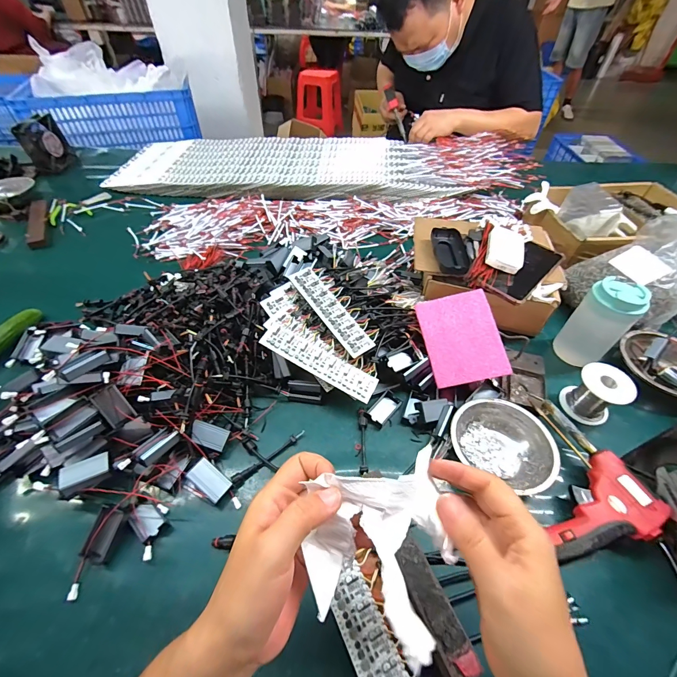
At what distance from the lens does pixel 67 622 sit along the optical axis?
1.094ft

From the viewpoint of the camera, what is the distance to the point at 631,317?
47.3 centimetres

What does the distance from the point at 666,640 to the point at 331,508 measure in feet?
1.253

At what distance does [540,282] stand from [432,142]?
2.174ft

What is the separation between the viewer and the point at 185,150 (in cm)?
101.8

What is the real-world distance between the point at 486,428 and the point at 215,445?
377 millimetres

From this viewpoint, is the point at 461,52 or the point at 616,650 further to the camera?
the point at 461,52

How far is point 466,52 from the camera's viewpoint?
0.974 metres

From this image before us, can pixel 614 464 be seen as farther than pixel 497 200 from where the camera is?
No

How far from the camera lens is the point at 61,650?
319 mm

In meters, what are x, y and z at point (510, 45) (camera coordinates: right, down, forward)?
(0.466, -0.794, 0.905)

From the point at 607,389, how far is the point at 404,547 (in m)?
0.356

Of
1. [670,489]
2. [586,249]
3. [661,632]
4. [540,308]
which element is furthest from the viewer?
[586,249]

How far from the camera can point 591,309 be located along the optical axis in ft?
1.625

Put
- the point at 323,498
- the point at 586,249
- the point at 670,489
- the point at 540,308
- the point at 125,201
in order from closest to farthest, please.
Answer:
1. the point at 323,498
2. the point at 670,489
3. the point at 540,308
4. the point at 586,249
5. the point at 125,201

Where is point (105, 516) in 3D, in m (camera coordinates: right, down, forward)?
(-0.263, 0.201, 0.377)

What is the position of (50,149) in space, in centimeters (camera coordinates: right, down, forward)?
(-82.5, -54.0, 95.6)

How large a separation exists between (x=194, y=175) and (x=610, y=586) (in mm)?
1130

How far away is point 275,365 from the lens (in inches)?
19.90

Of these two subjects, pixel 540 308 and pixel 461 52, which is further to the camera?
pixel 461 52

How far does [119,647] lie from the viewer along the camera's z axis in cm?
33.0

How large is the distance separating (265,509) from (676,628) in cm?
42.6

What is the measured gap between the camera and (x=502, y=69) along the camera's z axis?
3.113 feet
